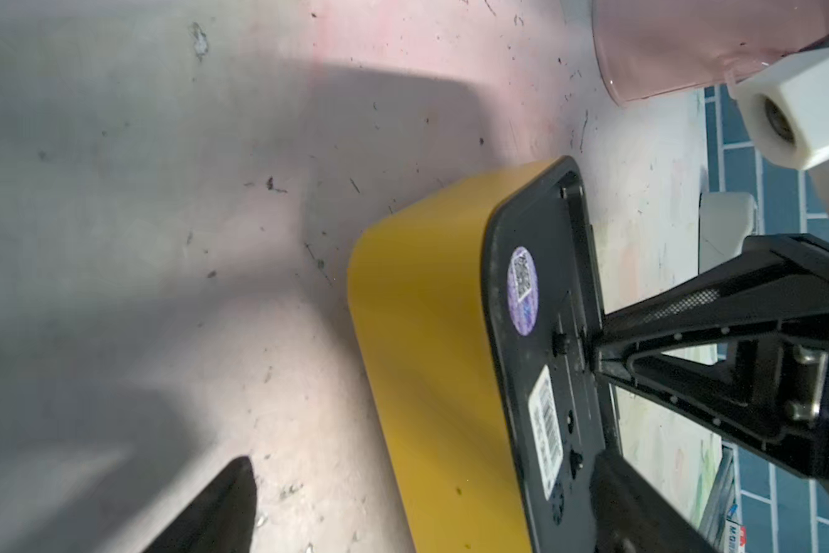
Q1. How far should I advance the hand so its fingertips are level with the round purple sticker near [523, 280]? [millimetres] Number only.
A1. 24

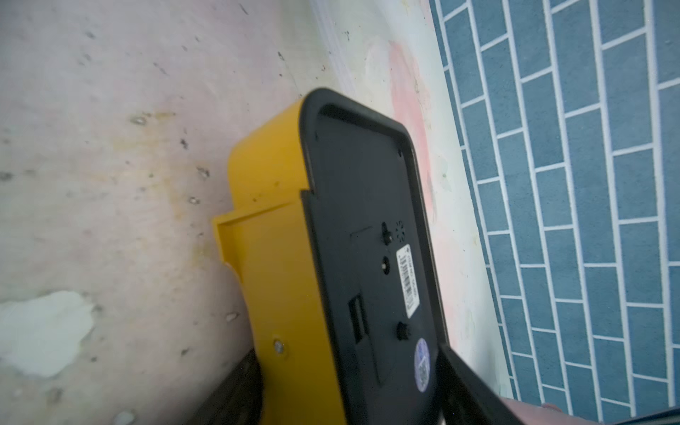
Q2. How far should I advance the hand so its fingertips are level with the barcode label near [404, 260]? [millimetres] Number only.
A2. 36

